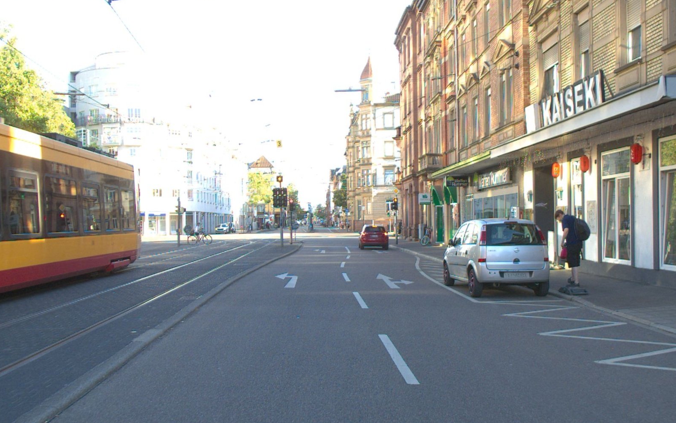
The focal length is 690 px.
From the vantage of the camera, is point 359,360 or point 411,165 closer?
point 359,360

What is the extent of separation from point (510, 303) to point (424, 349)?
5489 millimetres

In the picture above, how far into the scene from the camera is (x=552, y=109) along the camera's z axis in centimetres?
1939

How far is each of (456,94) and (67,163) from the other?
80.5 feet

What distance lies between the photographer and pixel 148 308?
11.8 meters

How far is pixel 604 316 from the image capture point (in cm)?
1135

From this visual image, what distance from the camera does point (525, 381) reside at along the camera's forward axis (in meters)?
6.70

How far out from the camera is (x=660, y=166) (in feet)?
50.2

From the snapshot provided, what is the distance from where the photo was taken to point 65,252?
15.7 metres

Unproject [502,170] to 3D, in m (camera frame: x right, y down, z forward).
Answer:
(6.50, -1.56, 27.09)

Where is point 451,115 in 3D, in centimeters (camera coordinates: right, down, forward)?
(651, -522, 3924)

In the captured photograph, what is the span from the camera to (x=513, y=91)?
26.1 meters

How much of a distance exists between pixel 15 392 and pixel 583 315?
8.87 meters

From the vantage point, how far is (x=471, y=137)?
33.9 meters

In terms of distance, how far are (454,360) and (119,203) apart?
15.3 meters

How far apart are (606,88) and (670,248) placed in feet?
12.5

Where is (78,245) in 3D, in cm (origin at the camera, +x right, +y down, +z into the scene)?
(-622, 77, 1659)

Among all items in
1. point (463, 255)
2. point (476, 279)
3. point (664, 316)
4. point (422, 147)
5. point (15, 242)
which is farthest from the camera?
point (422, 147)

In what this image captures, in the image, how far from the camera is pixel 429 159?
1613 inches

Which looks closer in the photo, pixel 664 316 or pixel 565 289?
pixel 664 316

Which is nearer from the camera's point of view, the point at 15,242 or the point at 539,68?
the point at 15,242

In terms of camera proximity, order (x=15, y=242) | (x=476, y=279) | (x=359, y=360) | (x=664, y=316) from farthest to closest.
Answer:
(x=476, y=279) > (x=15, y=242) > (x=664, y=316) > (x=359, y=360)

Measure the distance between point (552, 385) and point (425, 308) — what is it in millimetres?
6031
